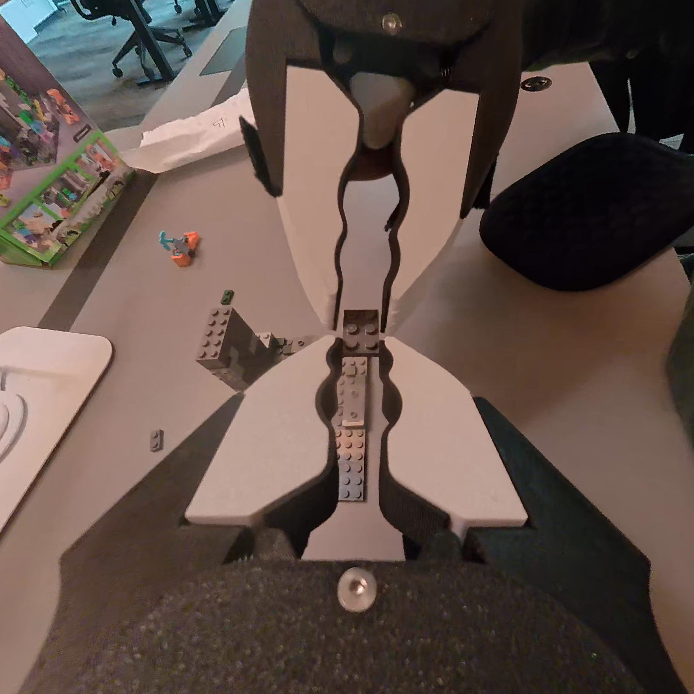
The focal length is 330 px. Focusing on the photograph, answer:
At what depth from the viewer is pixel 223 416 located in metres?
0.086

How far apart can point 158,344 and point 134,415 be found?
7.1 centimetres

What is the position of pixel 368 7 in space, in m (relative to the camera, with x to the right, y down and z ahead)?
(0.008, -0.108, 0.111)

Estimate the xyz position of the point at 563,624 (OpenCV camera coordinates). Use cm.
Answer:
(3.0, 3.9, 4.2)

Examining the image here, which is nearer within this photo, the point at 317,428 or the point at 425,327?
the point at 317,428

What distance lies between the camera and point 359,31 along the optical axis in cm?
11.3

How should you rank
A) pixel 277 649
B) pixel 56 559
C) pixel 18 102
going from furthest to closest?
pixel 18 102
pixel 56 559
pixel 277 649

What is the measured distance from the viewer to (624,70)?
665 mm

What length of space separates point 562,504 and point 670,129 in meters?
1.012

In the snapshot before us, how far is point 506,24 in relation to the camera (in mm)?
114

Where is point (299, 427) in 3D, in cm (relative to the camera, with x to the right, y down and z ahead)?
(-1.2, 2.1, 8.3)

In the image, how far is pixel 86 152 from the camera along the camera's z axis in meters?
0.453

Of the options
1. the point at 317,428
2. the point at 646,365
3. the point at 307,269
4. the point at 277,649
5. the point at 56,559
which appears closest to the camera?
the point at 277,649

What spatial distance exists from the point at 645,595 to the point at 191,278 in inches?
15.59

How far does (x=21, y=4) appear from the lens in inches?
164.17

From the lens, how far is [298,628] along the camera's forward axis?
0.142 feet

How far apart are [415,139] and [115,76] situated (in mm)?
4235

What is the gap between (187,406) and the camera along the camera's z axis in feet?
0.915

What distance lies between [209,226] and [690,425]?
1.535 feet

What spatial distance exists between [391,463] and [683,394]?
0.230m

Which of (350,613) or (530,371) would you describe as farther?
(530,371)

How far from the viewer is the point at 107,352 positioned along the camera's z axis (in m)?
0.327

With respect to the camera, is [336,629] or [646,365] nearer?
[336,629]
